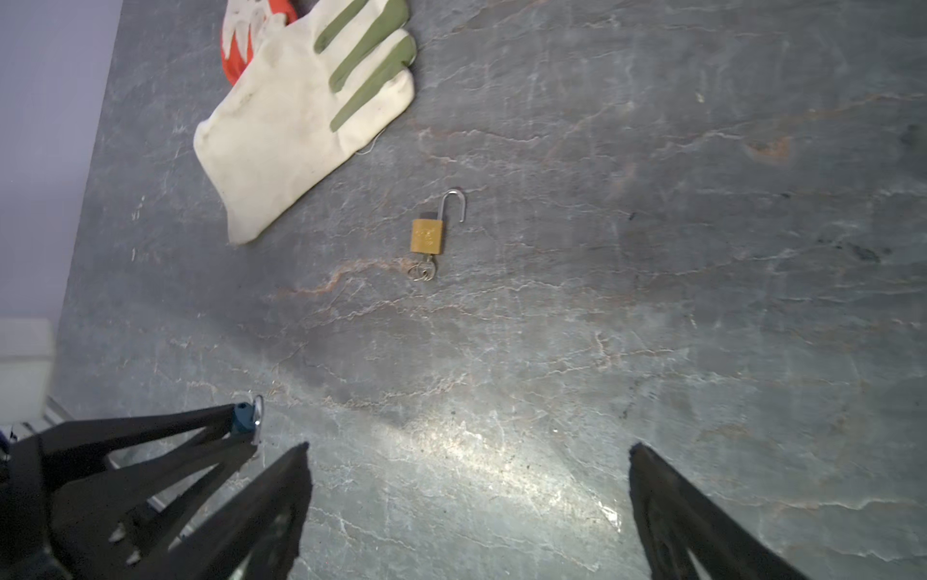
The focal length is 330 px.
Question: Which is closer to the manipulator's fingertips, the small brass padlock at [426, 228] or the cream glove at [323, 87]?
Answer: closer: the small brass padlock

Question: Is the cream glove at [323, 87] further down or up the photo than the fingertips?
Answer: up

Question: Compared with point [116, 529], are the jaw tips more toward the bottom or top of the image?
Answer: top

